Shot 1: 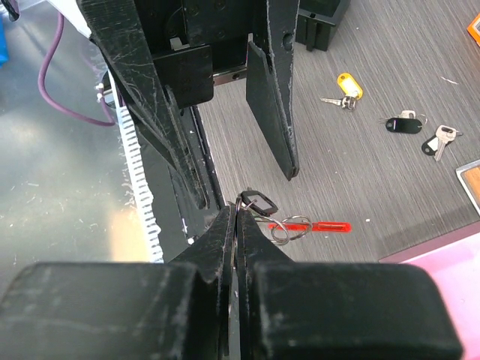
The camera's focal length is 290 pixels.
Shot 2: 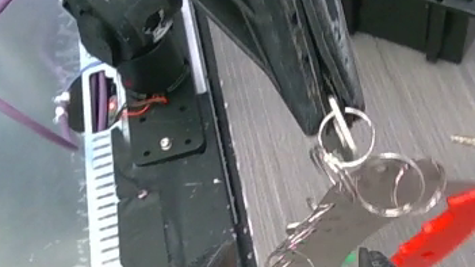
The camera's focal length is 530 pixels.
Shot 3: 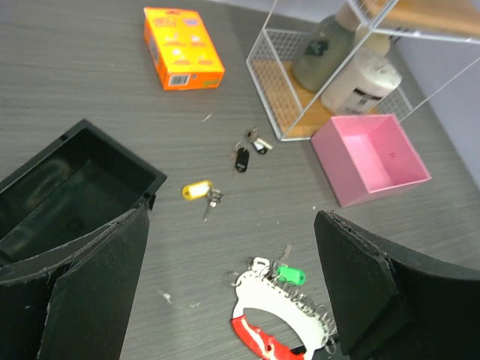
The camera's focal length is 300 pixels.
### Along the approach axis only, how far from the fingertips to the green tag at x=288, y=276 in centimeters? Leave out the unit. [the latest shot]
8.5

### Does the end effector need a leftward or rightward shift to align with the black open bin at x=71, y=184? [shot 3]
left

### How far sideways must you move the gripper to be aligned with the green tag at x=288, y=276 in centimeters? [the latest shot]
right: 7.3

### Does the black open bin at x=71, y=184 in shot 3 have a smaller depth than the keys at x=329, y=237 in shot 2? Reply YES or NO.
NO

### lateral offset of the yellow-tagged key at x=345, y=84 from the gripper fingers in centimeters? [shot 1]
right: 16.2

